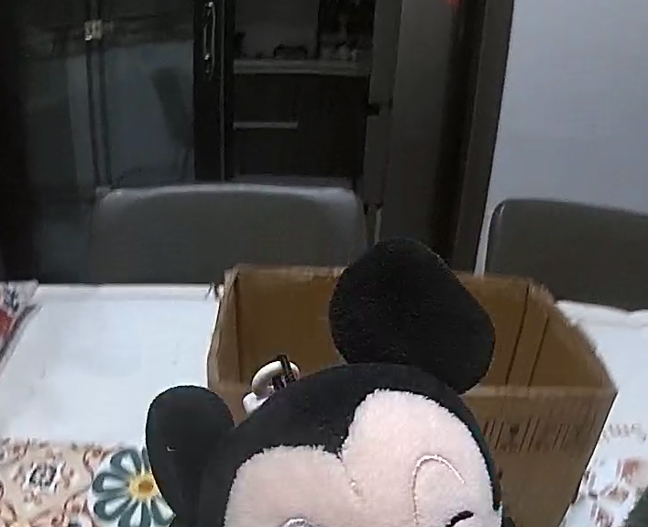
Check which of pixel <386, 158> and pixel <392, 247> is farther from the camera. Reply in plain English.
Pixel <386, 158> is the farther one.
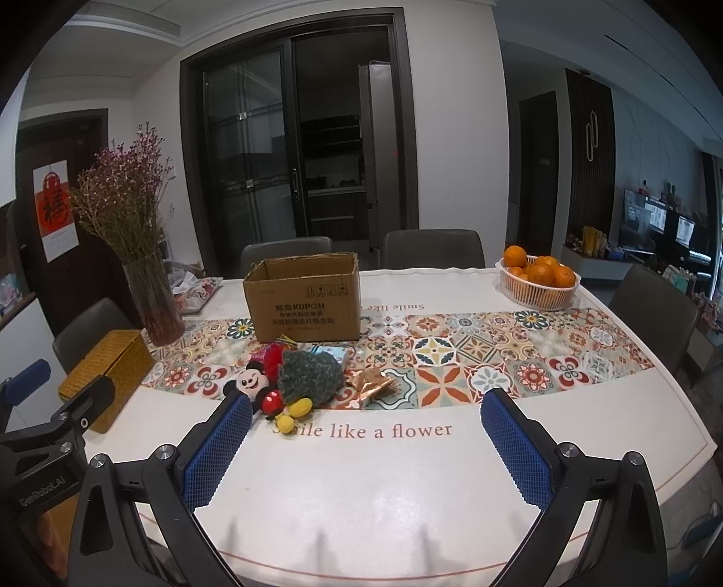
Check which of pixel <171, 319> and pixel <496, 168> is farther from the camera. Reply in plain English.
Pixel <496, 168> is the farther one.
